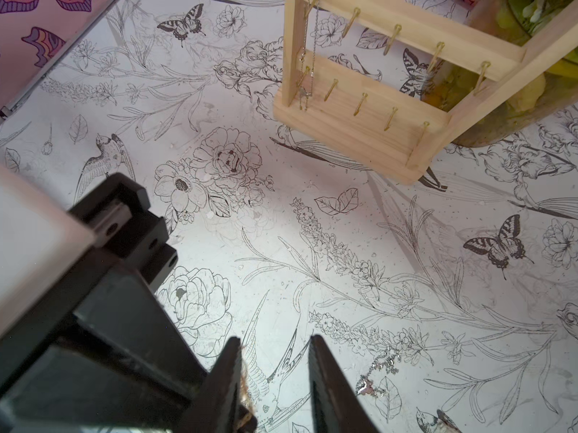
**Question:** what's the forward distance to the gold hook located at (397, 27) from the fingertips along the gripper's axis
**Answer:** 20.3 centimeters

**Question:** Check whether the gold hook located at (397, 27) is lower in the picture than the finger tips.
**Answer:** No

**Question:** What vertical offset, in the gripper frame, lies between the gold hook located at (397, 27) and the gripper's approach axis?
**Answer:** Up 12.9 centimeters

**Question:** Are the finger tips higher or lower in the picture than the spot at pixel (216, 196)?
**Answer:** Lower

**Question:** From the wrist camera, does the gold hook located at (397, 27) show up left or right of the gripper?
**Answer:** Right

